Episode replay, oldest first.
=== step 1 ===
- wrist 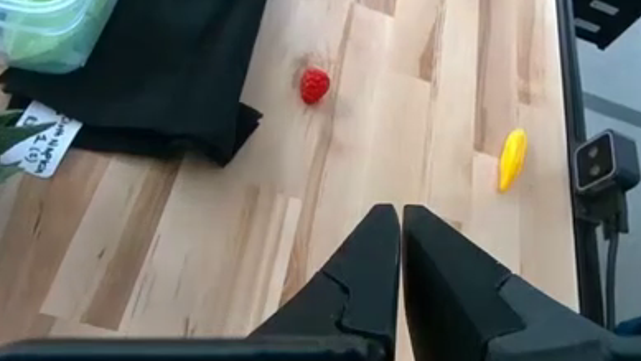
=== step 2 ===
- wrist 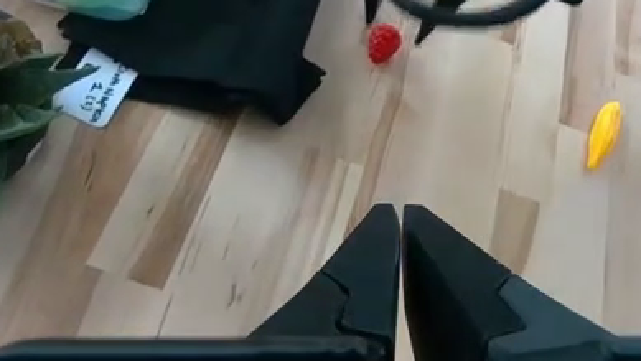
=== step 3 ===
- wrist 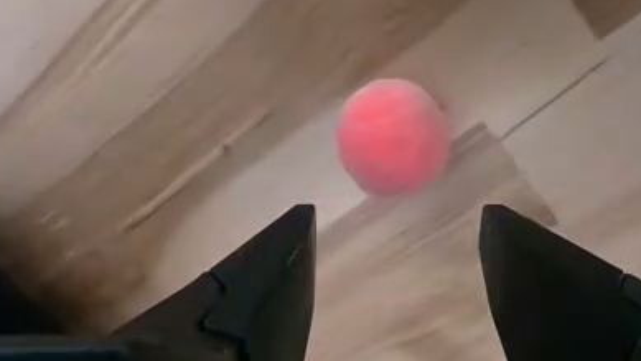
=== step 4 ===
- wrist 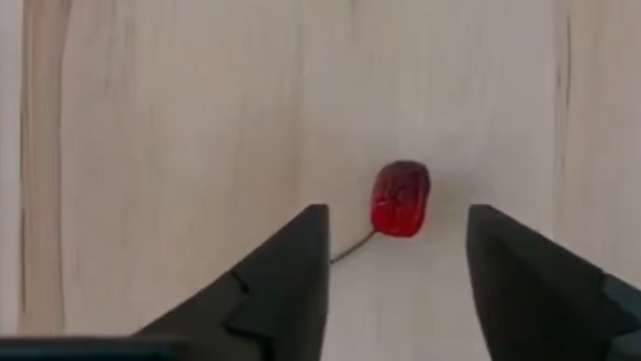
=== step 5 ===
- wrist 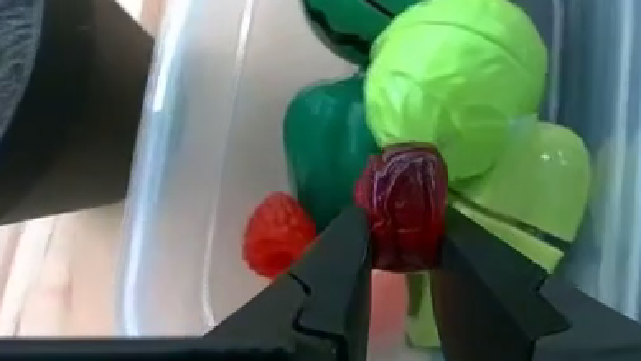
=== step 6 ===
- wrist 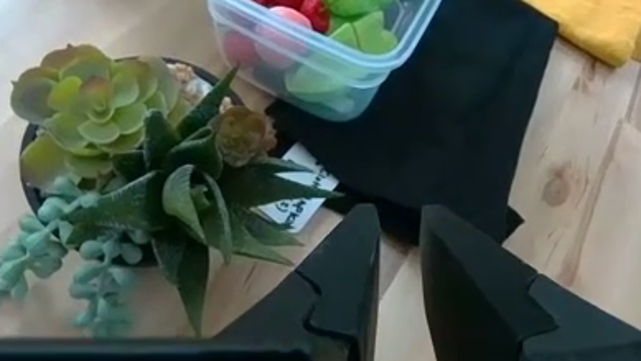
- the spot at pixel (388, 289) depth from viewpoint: 0.31 m
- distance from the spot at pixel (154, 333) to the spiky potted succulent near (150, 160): 0.10 m
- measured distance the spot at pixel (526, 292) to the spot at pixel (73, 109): 0.21 m
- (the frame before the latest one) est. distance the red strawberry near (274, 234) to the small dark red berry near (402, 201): 0.07 m
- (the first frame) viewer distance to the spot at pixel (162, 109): 0.37 m
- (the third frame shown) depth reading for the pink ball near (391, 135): 0.16 m
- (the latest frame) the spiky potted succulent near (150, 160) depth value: 0.21 m
